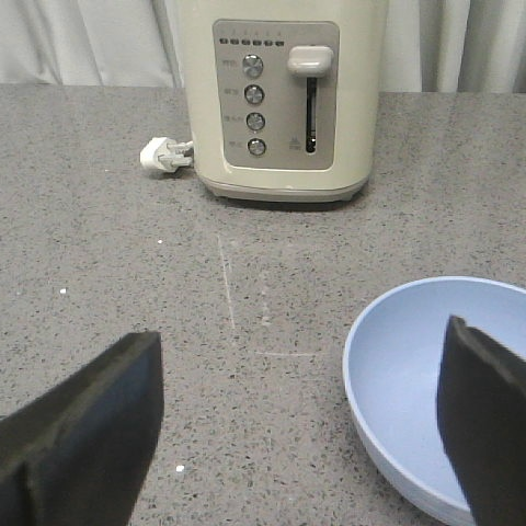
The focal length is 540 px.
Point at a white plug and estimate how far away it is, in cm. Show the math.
Location: (162, 153)
Edges: (166, 137), (166, 171)
Span in the image = 171 - 137 = 34 px
True span ~ 3.0 cm
Distance = focal length * true span / span in the image = 540 * 3.0 / 34 = 47.6 cm
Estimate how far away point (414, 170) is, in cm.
49.8
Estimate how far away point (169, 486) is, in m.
0.266
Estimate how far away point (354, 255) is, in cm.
40.3
